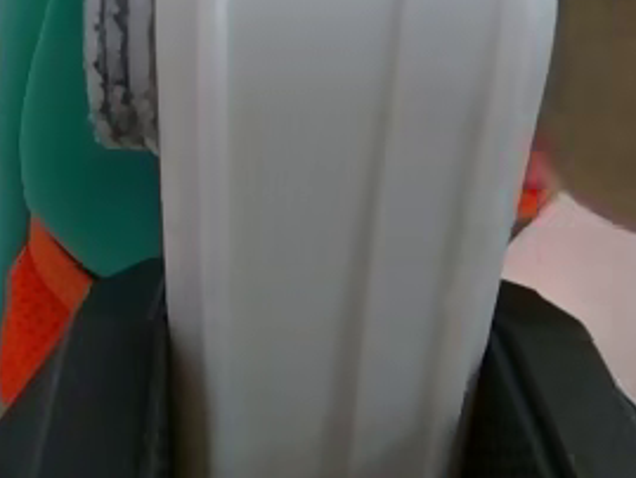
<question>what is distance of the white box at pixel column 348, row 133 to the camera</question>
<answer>6.5 centimeters</answer>
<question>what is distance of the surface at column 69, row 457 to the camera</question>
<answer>6.0 centimeters</answer>
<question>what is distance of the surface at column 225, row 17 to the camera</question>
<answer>6.3 centimeters</answer>
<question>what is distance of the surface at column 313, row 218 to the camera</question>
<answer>6.6 centimeters</answer>
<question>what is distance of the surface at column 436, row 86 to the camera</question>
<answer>6.4 centimeters</answer>
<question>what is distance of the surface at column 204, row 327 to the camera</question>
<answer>6.8 centimeters</answer>
